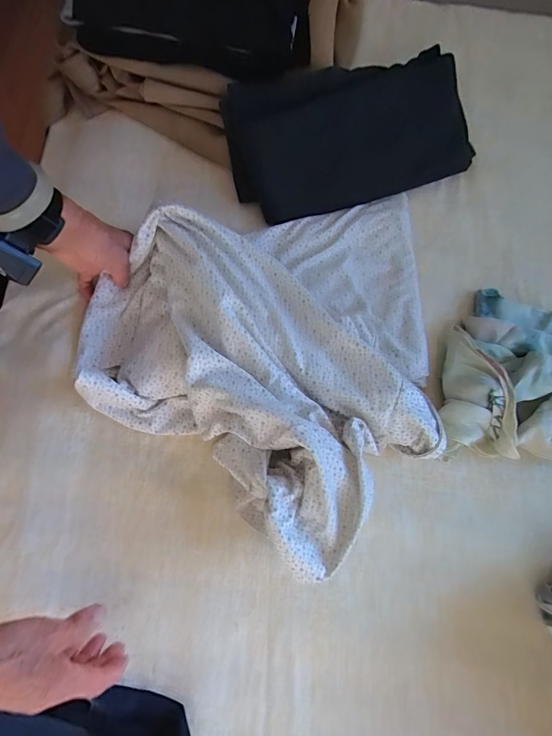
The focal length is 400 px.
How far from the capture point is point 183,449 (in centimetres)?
50.4

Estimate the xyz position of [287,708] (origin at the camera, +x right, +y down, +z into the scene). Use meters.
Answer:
(0.013, 0.384, 0.452)

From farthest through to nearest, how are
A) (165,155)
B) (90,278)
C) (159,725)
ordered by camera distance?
(165,155) → (90,278) → (159,725)

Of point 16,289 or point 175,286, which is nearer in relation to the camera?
point 175,286

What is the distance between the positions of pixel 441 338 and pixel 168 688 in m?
0.538

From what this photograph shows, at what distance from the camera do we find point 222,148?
1.918 ft

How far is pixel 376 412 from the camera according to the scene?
18.54 inches

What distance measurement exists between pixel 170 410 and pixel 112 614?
0.240 meters

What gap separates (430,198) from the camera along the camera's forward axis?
1.924 ft

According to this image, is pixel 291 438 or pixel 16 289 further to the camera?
pixel 16 289

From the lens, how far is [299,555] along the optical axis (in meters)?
0.411

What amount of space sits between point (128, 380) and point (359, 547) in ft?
1.152

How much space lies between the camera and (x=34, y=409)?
498 millimetres

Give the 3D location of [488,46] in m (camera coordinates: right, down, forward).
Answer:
(0.377, -0.570, 0.710)

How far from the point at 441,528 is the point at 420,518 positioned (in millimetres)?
27

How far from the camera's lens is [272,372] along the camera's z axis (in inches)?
18.77

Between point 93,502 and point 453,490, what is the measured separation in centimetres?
44.2

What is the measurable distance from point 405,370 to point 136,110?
0.545 metres

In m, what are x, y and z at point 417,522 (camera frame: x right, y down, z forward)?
(0.176, 0.192, 0.499)

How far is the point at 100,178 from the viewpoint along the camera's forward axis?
1.975 ft

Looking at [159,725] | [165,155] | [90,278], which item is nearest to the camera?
[159,725]

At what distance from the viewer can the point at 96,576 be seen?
1.528 ft

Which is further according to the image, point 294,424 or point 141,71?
point 141,71
